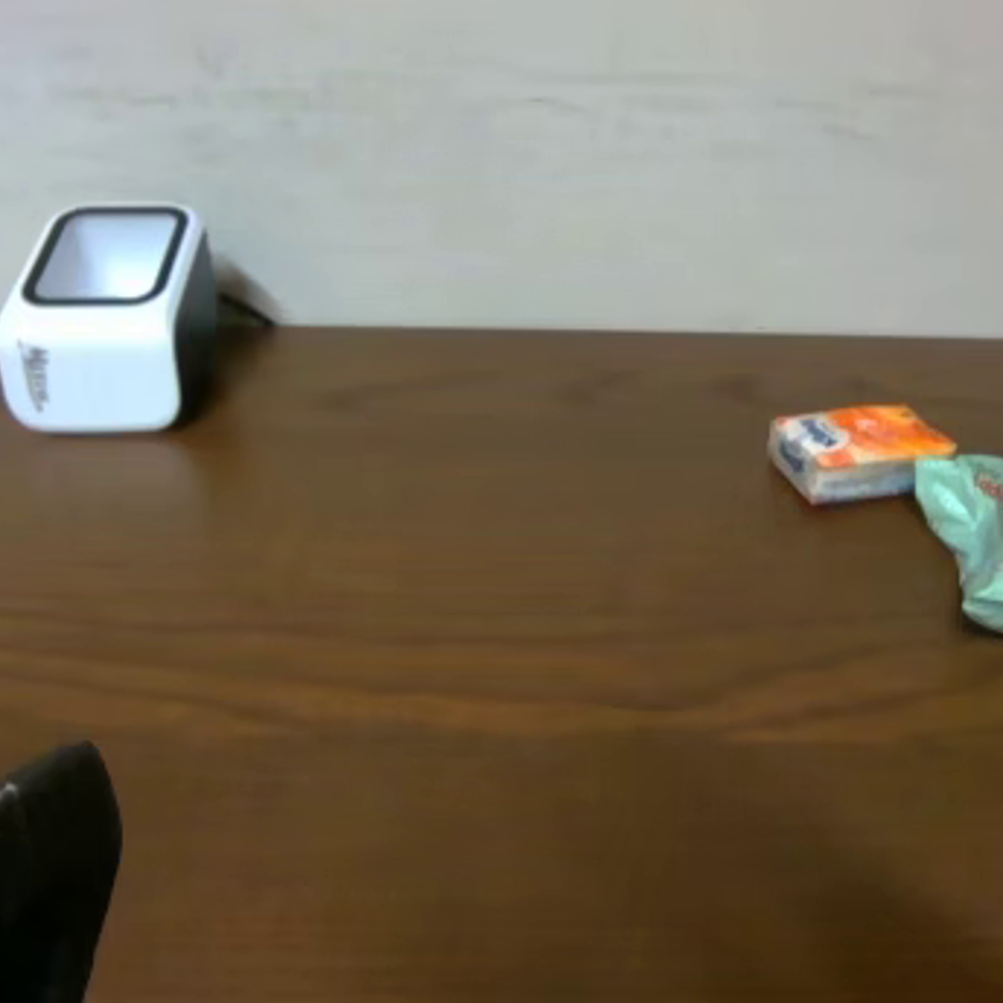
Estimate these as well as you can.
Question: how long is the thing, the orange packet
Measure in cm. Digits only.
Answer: 8.4

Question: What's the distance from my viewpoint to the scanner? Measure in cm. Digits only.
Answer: 44.9

